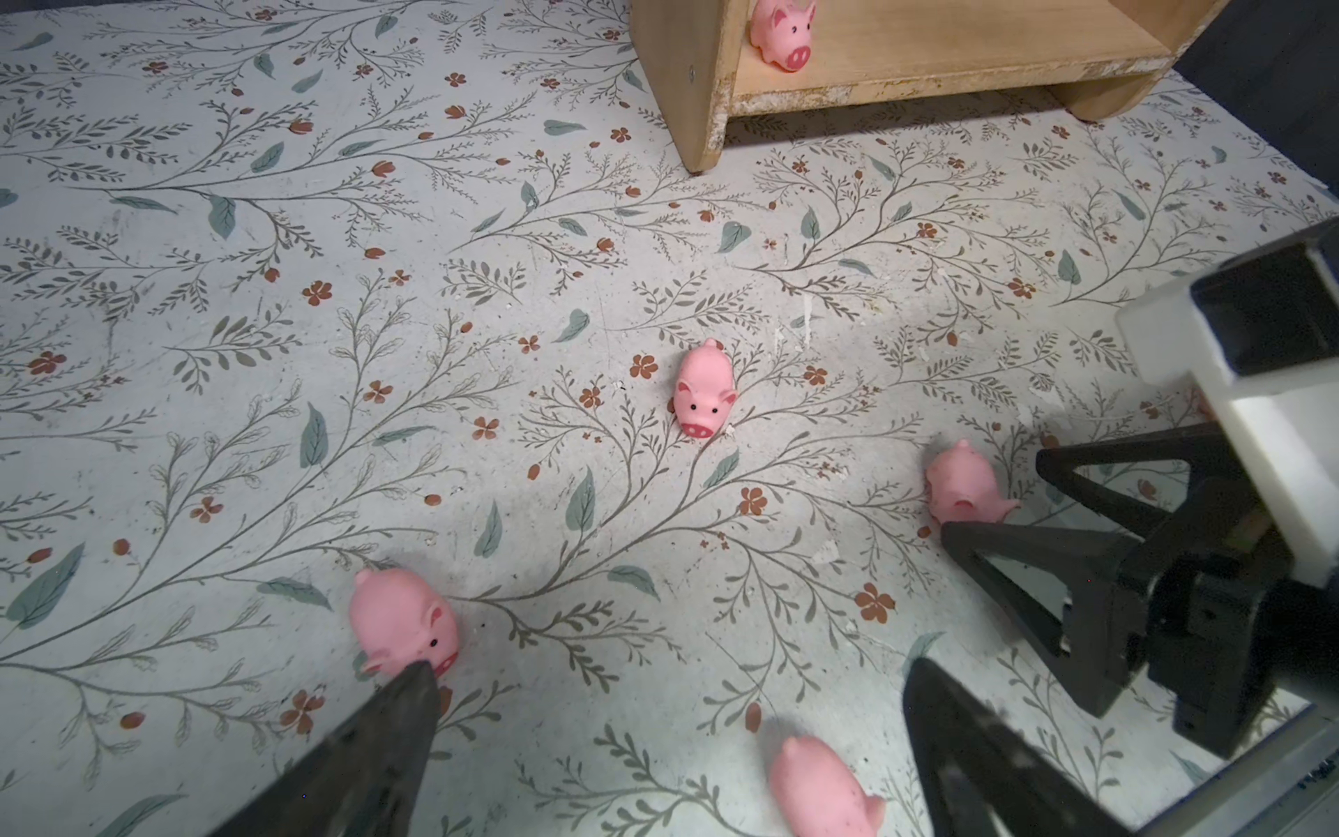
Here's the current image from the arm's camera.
Estimate how far the corner pig at (704,390) lies from the pink pig at (402,617) in the physical scene. Measure in metres. A rough figure will do. Answer: 0.16m
